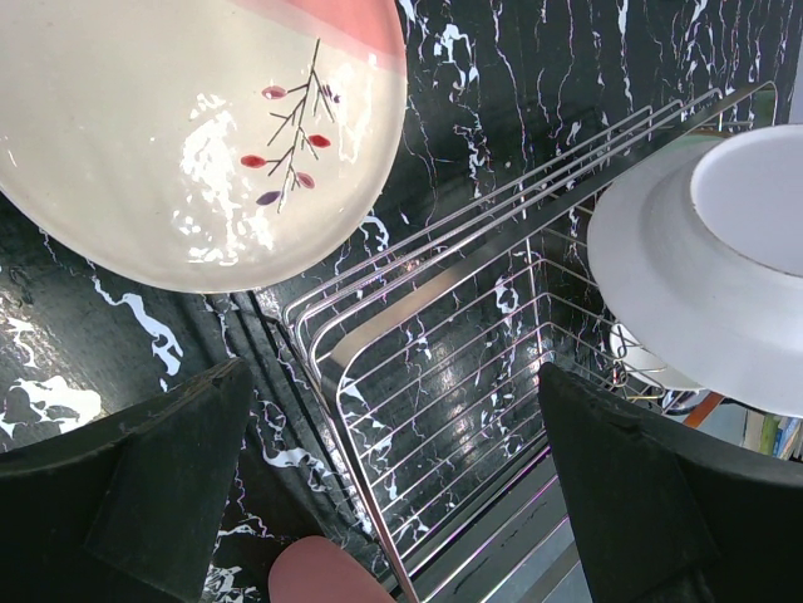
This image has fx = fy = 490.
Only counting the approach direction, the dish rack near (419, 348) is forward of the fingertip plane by 138 millimetres.
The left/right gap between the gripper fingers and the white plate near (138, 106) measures 118 millimetres to the left.
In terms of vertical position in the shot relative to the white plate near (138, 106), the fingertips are further down.
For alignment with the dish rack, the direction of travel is right.
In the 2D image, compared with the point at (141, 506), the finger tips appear higher.
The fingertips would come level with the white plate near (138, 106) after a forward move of 127 millimetres.
